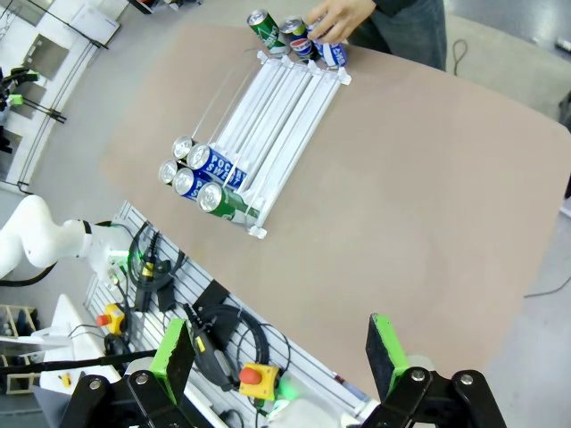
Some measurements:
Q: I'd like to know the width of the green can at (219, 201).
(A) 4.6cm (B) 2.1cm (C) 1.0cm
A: (A)
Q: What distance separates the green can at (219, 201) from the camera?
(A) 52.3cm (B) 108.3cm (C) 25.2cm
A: (A)
